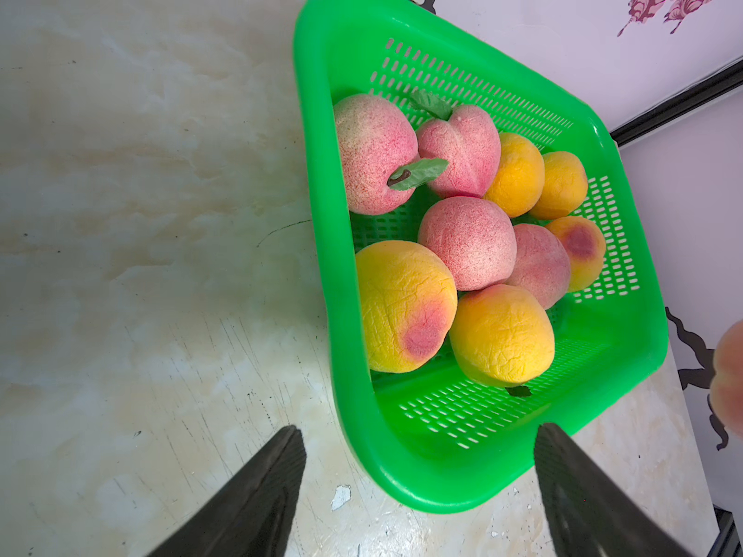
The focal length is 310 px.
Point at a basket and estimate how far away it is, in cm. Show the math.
Location: (441, 434)
Opposite edges: (460, 29), (514, 479)
Size in pixels = √((514 − 460)² + (479 − 29)²) = 453 px
Physical size ≈ 26.6 cm
Distance = focal length × physical size ÷ size in pixels = 310 × 26.6 ÷ 453 = 18.2 cm
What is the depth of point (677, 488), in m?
0.470
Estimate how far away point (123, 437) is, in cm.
14.5
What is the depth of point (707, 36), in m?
0.519
